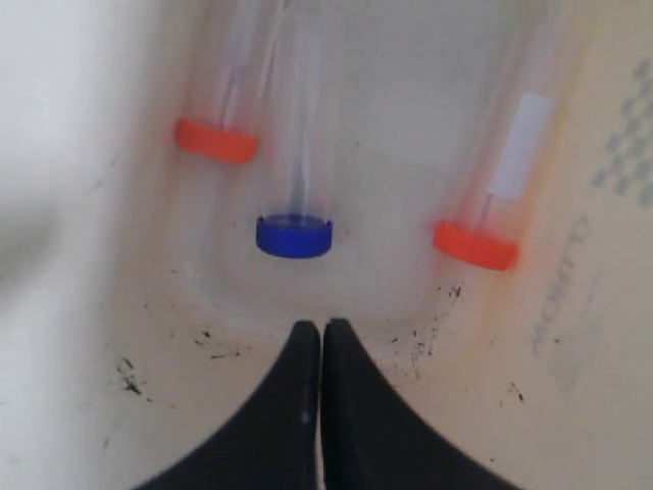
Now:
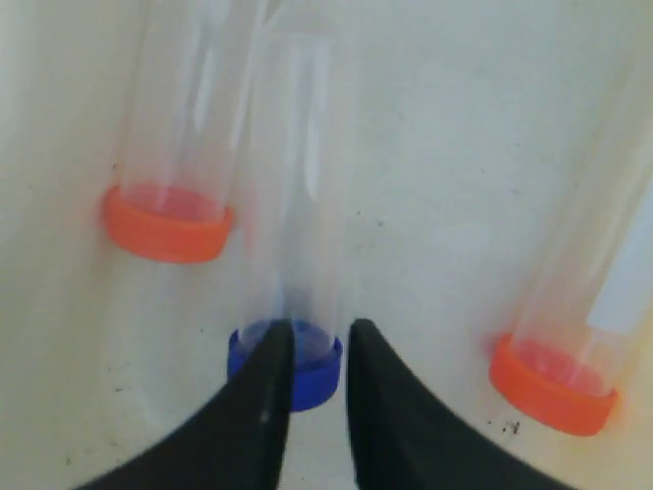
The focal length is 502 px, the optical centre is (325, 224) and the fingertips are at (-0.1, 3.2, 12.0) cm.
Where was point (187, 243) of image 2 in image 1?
[232, 145]
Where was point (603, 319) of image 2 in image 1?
[503, 190]
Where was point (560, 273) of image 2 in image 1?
[477, 167]
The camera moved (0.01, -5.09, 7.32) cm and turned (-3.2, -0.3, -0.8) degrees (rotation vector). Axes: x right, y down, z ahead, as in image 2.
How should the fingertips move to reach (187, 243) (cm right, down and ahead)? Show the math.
In image 1: (232, 145)
Lens distortion: small
With the camera's turn undone = (232, 145) rotated by (3.2, 0.3, 0.8) degrees = (235, 115)
Parallax in y = 115 - 243 = -128 px
Pixels from centre = 115 - 224 = -109 px
Depth = (focal length * move down - pixels from centre * move ahead) / parallax = (502 * (-5.09) - (-109) * 7.32) / (-128) = (-2555.18 - (-797.88)) / (-128) = -1757.3 / (-128) = 13.7 cm
Right of the camera = (x - centre x) * depth / focal length = (187 - 325) * 13.7 / 502 = -3.8 cm
Down from the camera = (y - centre y) * depth / focal length = (243 - 224) * 13.7 / 502 = 0.5 cm
Offset = (right, down, depth) - fingertips = (-3.8, 0.5, 13.7) - (-0.1, 3.2, 12.0) = (-3.7, -2.7, 1.7) cm
Between the fingers? no
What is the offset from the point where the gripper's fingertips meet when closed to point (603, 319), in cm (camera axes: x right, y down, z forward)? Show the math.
In image 1: (503, 190)
Lens distortion: small
With the camera's turn undone = (503, 190) rotated by (3.2, 0.3, 0.8) degrees = (508, 164)
Parallax in y = 164 - 319 = -155 px
Pixels from centre = 164 - 224 = -60 px
Depth = (focal length * move down - pixels from centre * move ahead) / parallax = (502 * (-5.09) - (-60) * 7.32) / (-155) = (-2555.18 - (-439.2)) / (-155) = -2115.98 / (-155) = 13.7 cm
Right of the camera = (x - centre x) * depth / focal length = (603 - 325) * 13.7 / 502 = 7.6 cm
Down from the camera = (y - centre y) * depth / focal length = (319 - 224) * 13.7 / 502 = 2.6 cm
Offset = (right, down, depth) - fingertips = (7.6, 2.6, 13.7) - (-0.1, 3.2, 12.0) = (7.7, -0.6, 1.7) cm
Between the fingers? no
